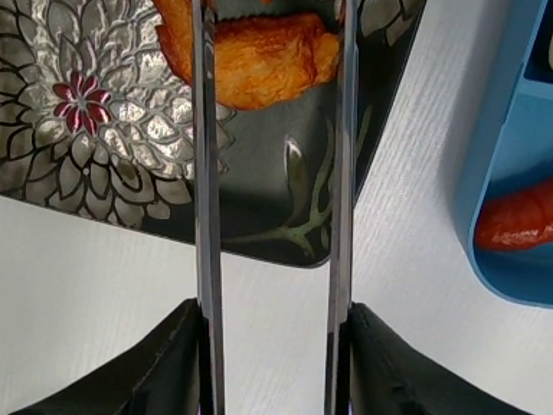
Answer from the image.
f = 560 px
Which way the red sausage moves to reach the dark flowered plate at pixel (68, 108), left or right in the image: left.
The vertical direction in the picture that takes the red sausage to the dark flowered plate at pixel (68, 108) is up.
